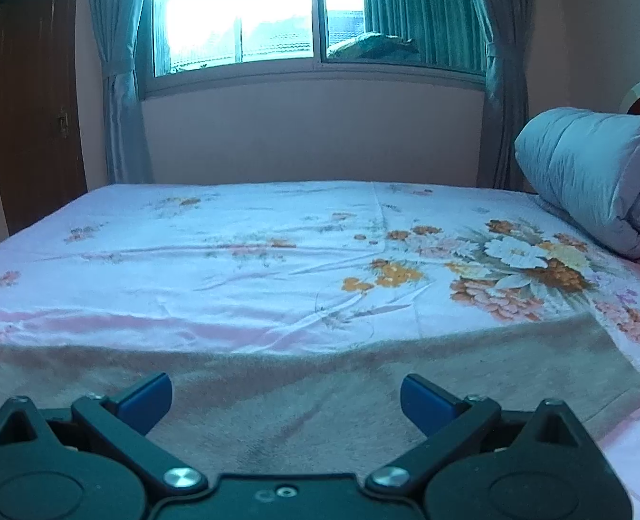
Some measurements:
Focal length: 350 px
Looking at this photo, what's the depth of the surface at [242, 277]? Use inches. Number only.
17.6
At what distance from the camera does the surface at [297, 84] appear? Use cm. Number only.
137.3
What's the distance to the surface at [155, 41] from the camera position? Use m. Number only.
1.369
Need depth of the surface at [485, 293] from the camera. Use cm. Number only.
40.5
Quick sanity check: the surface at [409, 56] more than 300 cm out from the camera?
no
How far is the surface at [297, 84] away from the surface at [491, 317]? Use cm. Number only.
132.6
